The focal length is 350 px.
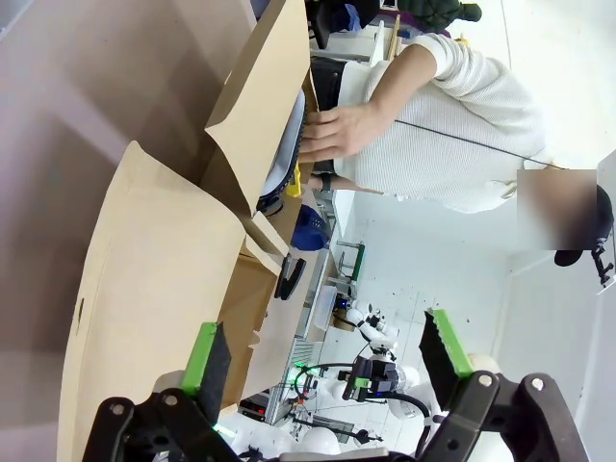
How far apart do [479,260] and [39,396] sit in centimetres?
392.3

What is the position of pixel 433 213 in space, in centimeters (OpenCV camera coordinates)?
(139.3, -25.3, 369.4)

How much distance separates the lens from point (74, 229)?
24.4cm

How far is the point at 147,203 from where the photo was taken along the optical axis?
0.226 m

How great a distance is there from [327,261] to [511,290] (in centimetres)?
243.9

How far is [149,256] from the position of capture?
9.31 inches

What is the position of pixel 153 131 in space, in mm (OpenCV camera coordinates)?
(-153, -104, 313)

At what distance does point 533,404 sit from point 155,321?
256 millimetres

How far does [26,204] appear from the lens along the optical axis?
19.1 cm

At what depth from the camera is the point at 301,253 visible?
1015 millimetres

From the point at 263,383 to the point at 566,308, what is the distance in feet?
9.083

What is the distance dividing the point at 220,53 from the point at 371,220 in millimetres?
3543

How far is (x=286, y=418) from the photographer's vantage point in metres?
2.243

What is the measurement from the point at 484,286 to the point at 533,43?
2.504 m

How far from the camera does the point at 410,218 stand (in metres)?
3.750

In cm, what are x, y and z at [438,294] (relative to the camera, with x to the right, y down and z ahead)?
(139.4, 61.9, 351.8)

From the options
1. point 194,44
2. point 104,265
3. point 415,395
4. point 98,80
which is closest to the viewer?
point 104,265

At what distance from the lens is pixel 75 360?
6.73 inches

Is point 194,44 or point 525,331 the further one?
point 525,331

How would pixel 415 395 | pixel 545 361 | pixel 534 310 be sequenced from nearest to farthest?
pixel 415 395 < pixel 545 361 < pixel 534 310

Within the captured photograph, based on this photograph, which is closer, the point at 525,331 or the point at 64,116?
the point at 64,116

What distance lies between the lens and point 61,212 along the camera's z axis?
0.226 m

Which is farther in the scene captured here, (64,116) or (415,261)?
(415,261)
